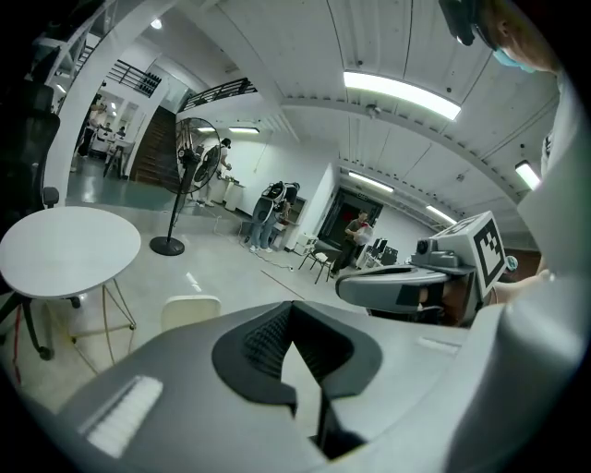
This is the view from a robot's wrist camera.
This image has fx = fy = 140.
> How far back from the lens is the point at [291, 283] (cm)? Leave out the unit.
192.9
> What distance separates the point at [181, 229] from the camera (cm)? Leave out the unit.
172.6
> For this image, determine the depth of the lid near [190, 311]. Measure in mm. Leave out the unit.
319
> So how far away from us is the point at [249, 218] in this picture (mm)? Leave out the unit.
3299
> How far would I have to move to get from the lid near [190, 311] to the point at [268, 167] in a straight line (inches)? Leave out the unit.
144.8
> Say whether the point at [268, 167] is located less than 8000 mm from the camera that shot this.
Yes.
